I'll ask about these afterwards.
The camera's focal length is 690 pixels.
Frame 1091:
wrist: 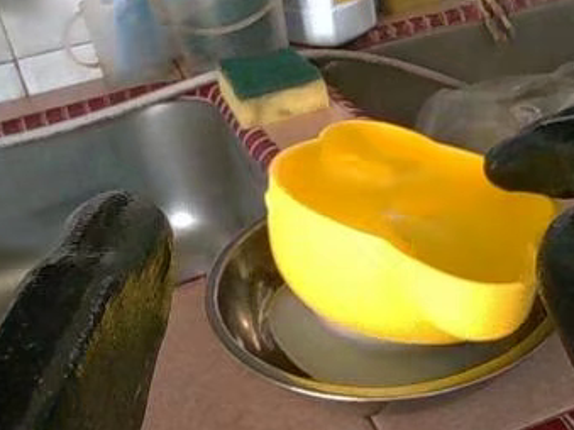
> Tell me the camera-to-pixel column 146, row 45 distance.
roughly 24.4 in
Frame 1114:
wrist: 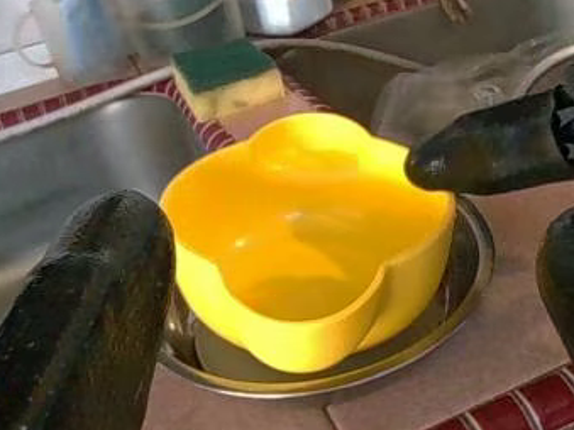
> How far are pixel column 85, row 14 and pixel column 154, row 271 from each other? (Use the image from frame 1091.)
roughly 22.6 in
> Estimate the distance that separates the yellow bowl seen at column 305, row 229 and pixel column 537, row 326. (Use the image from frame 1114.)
roughly 4.0 in
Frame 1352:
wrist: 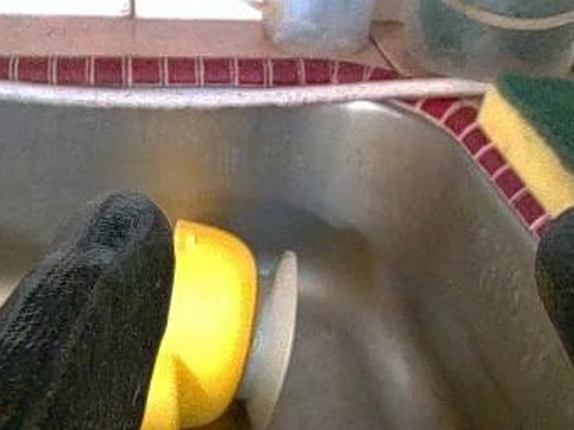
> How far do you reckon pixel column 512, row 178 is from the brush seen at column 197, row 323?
roughly 6.1 in
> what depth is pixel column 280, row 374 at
roughly 12.8 in
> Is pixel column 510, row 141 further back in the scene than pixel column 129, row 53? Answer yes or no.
no
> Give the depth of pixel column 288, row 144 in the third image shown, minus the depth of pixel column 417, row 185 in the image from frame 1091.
3.7 in
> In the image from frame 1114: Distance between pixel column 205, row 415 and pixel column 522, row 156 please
roughly 5.7 in
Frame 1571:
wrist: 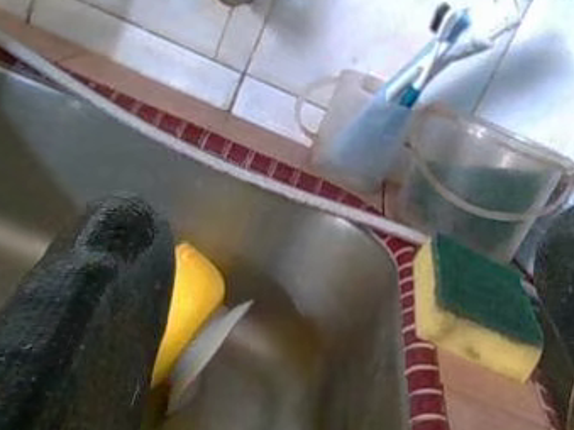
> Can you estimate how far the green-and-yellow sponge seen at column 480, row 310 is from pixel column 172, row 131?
roughly 10.4 in
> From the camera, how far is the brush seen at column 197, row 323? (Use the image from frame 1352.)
roughly 12.3 in
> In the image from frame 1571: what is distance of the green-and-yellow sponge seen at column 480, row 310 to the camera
roughly 15.2 in
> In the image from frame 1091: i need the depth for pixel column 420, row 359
roughly 9.7 in
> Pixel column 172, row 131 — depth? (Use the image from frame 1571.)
roughly 20.4 in
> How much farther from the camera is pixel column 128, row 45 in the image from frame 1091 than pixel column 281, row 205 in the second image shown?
12.3 in
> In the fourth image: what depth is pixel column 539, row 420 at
roughly 14.1 in
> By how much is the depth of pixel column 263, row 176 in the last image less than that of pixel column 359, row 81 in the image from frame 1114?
6.2 in
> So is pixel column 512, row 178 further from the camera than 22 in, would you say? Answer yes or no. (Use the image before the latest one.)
no
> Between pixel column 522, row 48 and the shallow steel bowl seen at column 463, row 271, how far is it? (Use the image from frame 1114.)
roughly 19.0 in
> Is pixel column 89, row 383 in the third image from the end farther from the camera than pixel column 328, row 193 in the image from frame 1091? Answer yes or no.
no
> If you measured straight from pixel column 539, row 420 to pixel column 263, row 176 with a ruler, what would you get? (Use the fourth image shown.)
roughly 9.7 in
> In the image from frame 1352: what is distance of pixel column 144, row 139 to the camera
roughly 14.5 in
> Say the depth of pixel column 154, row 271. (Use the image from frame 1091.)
roughly 3.6 in
